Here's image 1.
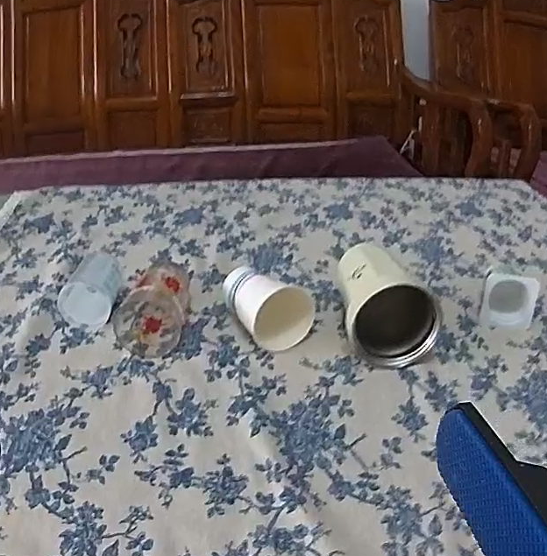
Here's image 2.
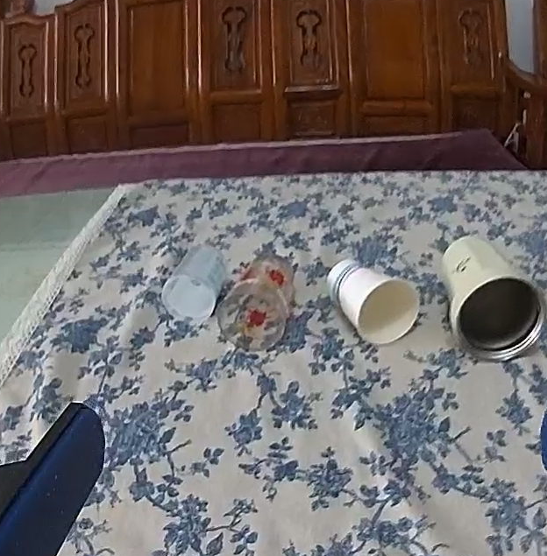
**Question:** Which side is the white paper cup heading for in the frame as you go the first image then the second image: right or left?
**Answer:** right

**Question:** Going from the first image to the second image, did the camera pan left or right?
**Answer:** left

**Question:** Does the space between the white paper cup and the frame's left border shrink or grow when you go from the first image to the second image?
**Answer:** grow

